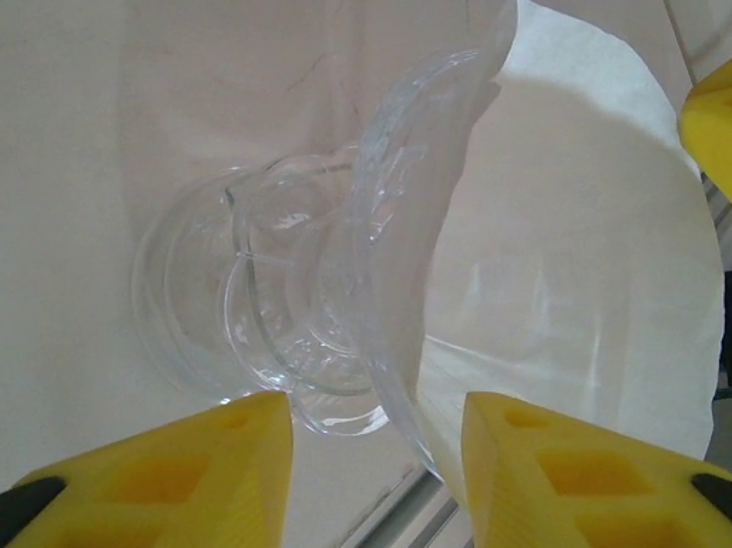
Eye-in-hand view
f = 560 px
how far from the white paper coffee filter @ (583, 241) are the gripper tips right now
(A) 9 cm (B) 16 cm
(A)
